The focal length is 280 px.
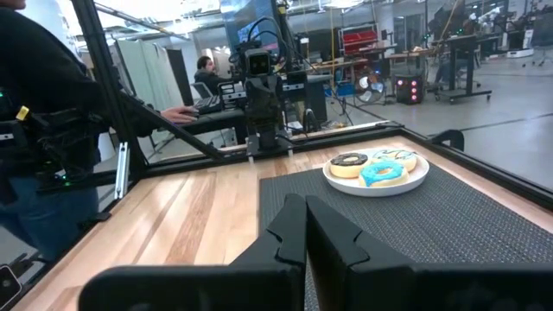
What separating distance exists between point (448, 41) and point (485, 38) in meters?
0.599

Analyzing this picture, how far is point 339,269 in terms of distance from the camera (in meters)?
0.065

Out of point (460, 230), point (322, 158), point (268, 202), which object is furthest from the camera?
point (322, 158)

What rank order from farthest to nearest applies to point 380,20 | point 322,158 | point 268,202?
point 380,20 → point 322,158 → point 268,202

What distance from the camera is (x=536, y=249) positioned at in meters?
0.310

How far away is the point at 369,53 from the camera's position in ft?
12.470

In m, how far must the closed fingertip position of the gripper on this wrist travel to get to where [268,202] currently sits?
0.414

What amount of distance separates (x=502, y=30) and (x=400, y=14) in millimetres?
1448

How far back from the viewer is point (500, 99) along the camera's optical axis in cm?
355.2

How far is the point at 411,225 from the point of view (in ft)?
1.268

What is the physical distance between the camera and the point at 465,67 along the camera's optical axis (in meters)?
3.942

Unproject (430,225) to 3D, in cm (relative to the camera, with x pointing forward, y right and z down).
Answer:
(37.8, 20.3, 9.2)

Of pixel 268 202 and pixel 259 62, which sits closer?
pixel 268 202

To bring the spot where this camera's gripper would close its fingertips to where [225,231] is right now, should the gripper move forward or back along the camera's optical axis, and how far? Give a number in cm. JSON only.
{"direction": "forward", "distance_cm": 33.4}

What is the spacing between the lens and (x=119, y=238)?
1.566 ft

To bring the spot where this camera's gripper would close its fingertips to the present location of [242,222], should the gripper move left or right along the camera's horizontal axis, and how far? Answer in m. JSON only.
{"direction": "left", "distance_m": 0.073}

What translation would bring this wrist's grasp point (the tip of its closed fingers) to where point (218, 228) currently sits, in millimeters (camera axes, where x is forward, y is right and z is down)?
(349, -111, 97)

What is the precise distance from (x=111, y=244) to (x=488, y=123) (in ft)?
11.182

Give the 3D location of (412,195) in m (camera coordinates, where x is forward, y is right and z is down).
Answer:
(0.459, 0.217, 0.062)

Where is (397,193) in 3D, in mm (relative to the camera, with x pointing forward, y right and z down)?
(469, 197, 61)

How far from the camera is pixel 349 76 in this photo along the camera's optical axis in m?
3.874

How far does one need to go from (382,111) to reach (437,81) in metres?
0.952

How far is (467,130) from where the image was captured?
286.4 cm

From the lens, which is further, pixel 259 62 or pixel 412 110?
pixel 412 110

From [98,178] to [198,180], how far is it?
264 mm

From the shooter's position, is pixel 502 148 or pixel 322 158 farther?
pixel 502 148

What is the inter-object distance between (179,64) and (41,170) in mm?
2923
